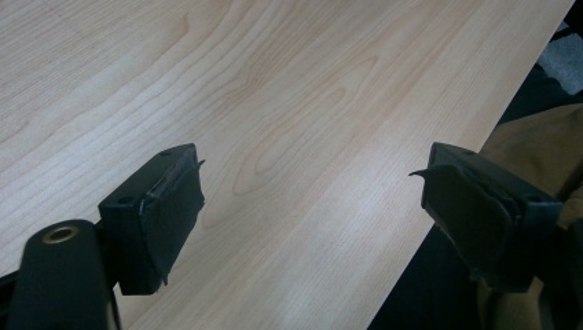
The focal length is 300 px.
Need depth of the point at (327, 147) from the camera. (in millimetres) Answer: Estimated at 234 mm.
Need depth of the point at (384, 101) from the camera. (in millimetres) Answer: Estimated at 257 mm.
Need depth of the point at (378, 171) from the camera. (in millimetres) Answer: Estimated at 239 mm.
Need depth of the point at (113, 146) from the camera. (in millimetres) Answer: Estimated at 199 mm.
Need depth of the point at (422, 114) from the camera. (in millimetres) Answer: Estimated at 263 mm.
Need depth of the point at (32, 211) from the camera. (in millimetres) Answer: Estimated at 179 mm.
